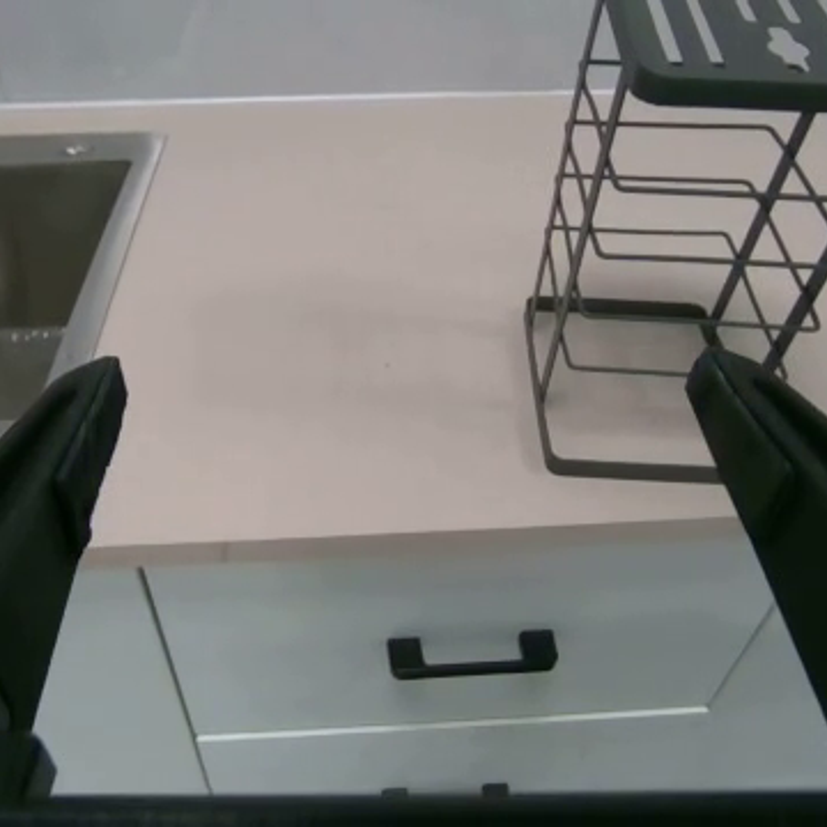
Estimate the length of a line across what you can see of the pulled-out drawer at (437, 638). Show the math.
Actual span ≈ 37.1 cm
Opposite edges: (170, 653), (759, 620)
Span in pixels = √((759 − 170)² + (653 − 620)²) = 590 px
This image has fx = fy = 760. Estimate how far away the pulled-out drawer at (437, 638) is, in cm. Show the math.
Depth = focal length × actual span / span in pixels = 760 × 37.1 / 590 = 47.8 cm
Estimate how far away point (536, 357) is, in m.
0.481
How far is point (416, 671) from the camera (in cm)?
47.1
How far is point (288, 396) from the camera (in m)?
0.460
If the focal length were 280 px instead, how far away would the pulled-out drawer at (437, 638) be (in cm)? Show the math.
Depth = focal length × actual span / span in pixels = 280 × 37.1 / 590 = 17.6 cm
